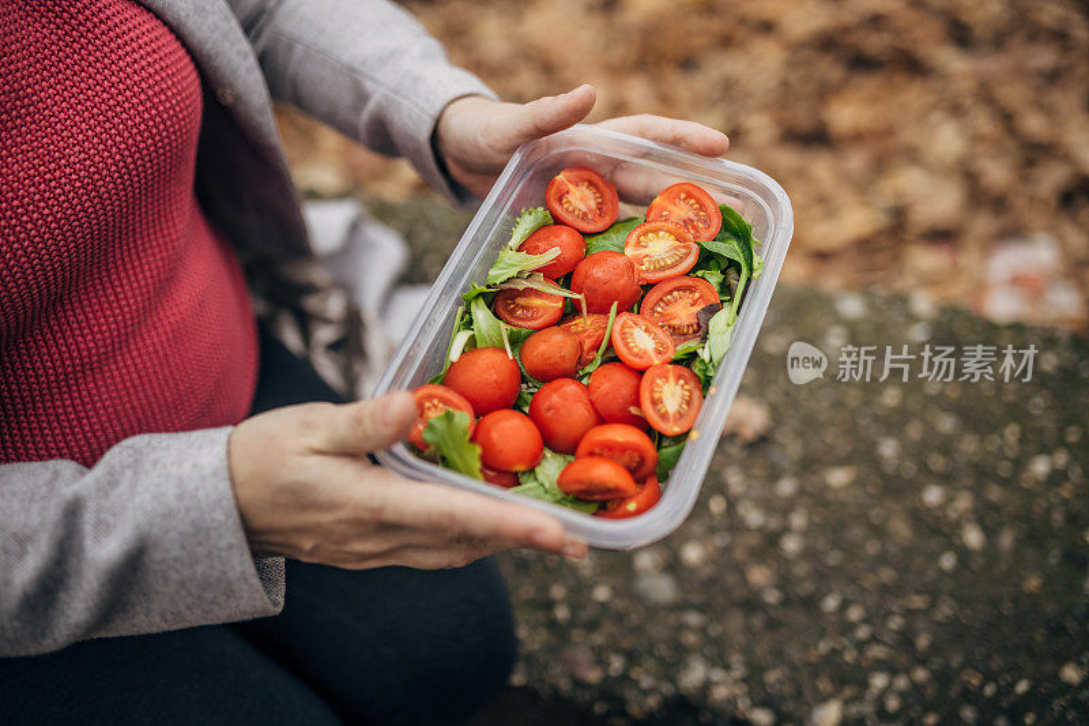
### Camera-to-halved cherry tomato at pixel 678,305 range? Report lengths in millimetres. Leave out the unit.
458

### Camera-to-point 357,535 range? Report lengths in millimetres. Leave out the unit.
395

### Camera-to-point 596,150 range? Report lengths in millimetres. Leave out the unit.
504

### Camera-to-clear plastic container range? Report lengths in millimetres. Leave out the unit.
514

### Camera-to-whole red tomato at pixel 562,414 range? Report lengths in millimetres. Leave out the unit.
431

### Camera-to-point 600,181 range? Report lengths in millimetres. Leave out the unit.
503

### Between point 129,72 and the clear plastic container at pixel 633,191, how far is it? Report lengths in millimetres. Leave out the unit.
241

